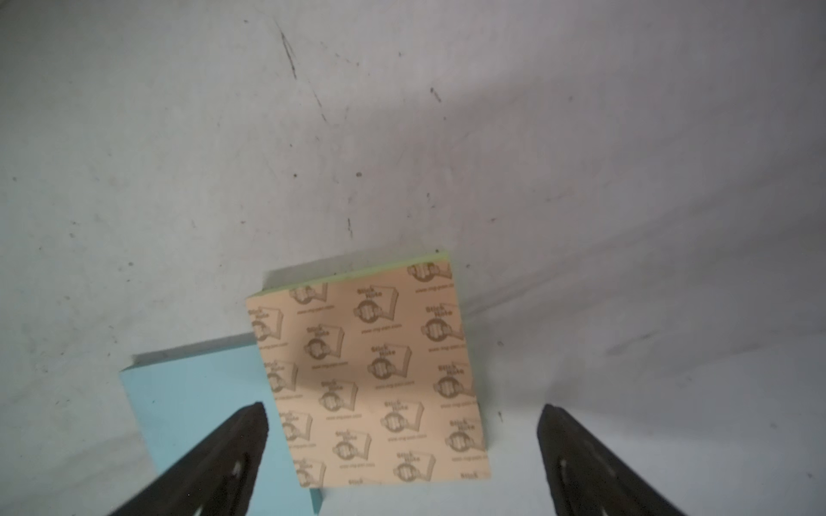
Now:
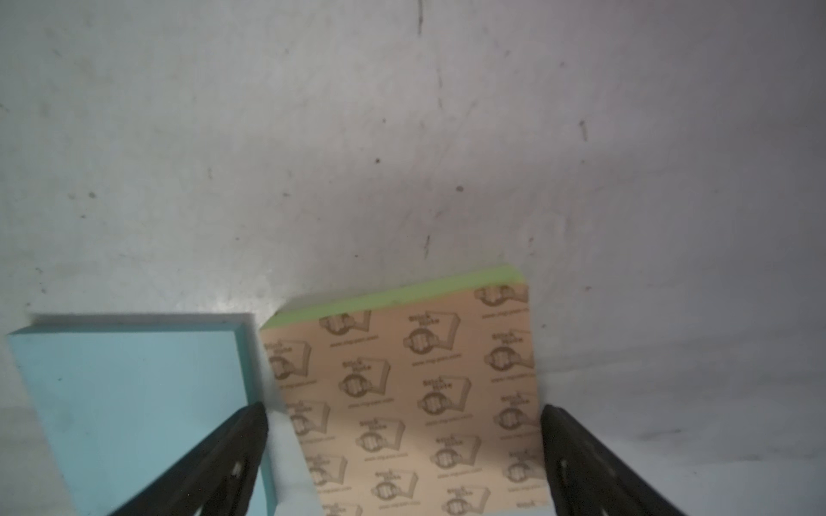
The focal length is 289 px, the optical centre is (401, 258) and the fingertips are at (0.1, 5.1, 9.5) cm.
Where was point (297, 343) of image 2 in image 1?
[272, 310]
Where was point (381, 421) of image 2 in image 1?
[338, 382]
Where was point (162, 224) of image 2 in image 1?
[173, 270]
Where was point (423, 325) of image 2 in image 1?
[369, 297]
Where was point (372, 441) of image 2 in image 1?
[331, 401]
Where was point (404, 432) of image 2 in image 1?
[357, 394]
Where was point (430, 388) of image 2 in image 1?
[377, 354]
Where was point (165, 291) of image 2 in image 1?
[185, 320]
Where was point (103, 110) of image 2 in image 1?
[127, 205]
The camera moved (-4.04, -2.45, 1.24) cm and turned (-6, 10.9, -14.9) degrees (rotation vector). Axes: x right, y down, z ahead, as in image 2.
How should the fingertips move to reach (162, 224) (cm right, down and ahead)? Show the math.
In image 1: (173, 270)
Lens distortion: small
Without the rotation = (173, 270) rotated by (6, -10.9, 14.9) degrees = (73, 159)
Shift in x = 73 - 162 = -89 px
Pixels from centre = 73 - 401 = -328 px
Depth = (focal length * move right - pixels from centre * move ahead) / shift = (289 * (-4.04) - (-328) * 1.24) / (-89) = (-1167.56 - (-406.72)) / (-89) = -760.84 / (-89) = 8.5 cm
Right of the camera = (x - centre x) * depth / focal length = (162 - 401) * 8.5 / 289 = -7.0 cm
Down from the camera = (y - centre y) * depth / focal length = (224 - 258) * 8.5 / 289 = -1.0 cm
Offset = (right, down, depth) - fingertips = (-7.0, -1.0, 8.5) - (0.1, 5.1, 9.5) = (-7.1, -6.1, -1.0) cm
Would closing now pinch that exact spot? no
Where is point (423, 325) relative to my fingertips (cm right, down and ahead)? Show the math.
In image 1: (369, 297)
Lens distortion: small
Without the rotation = (369, 297) rotated by (6, -10.9, 14.9) degrees = (307, 251)
Shift in x = 307 - 423 = -116 px
Pixels from centre = 307 - 401 = -94 px
Depth = (focal length * move right - pixels from centre * move ahead) / shift = (289 * (-4.04) - (-94) * 1.24) / (-116) = (-1167.56 - (-116.56)) / (-116) = -1051 / (-116) = 9.1 cm
Right of the camera = (x - centre x) * depth / focal length = (423 - 401) * 9.1 / 289 = 0.7 cm
Down from the camera = (y - centre y) * depth / focal length = (325 - 258) * 9.1 / 289 = 2.1 cm
Offset = (right, down, depth) - fingertips = (0.7, 2.1, 9.1) - (0.1, 5.1, 9.5) = (0.6, -3.0, -0.4) cm
Would closing now pinch that exact spot? no
